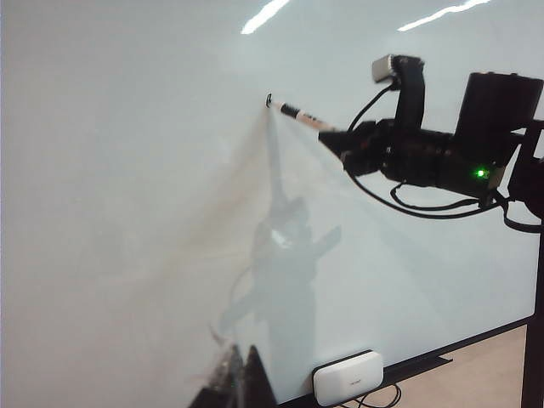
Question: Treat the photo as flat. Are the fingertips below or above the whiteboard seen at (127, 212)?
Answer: Below.

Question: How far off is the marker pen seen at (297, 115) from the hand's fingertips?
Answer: Roughly 446 millimetres.

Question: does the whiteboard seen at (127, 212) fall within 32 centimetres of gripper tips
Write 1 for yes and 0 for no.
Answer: 0

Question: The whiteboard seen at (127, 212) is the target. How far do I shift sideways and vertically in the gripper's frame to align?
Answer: Left by 185 millimetres, down by 165 millimetres.

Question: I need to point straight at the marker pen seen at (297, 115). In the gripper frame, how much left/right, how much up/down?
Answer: Right by 30 millimetres, down by 64 millimetres.

